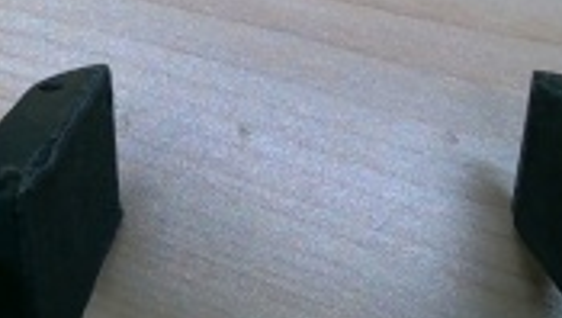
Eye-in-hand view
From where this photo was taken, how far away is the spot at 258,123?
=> Maybe 0.114 m.
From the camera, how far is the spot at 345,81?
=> Close to 0.117 m.
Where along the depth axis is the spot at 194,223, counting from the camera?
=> Its depth is about 0.107 m.
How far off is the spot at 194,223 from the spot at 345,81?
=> 0.035 m
